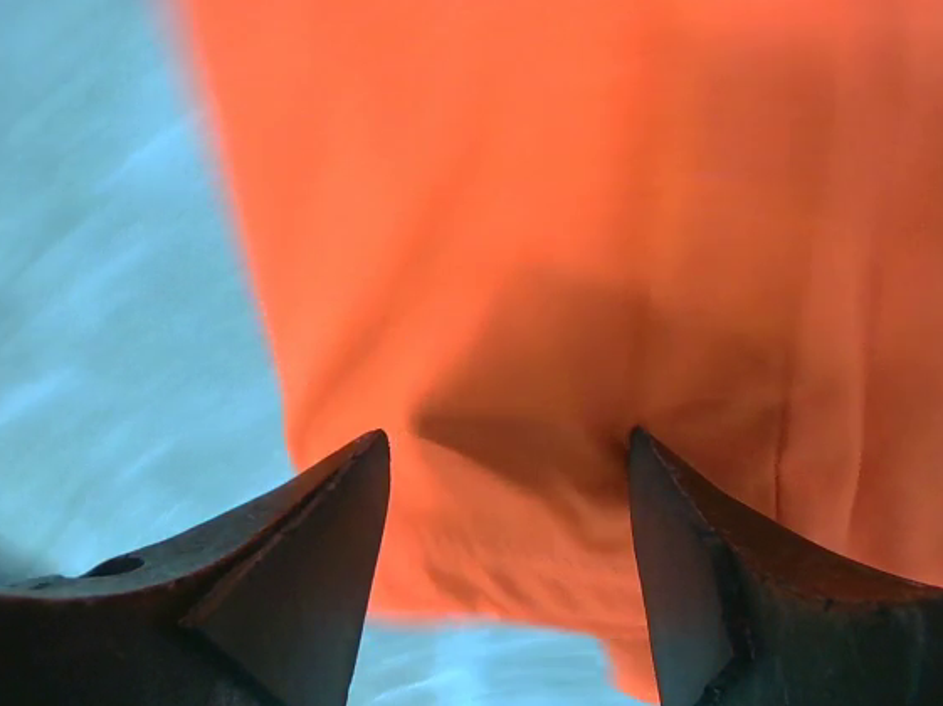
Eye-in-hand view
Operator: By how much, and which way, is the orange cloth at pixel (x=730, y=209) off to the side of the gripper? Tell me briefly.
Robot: Probably 42 millimeters to the right.
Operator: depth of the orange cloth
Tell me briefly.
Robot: Estimated at 119 millimeters.
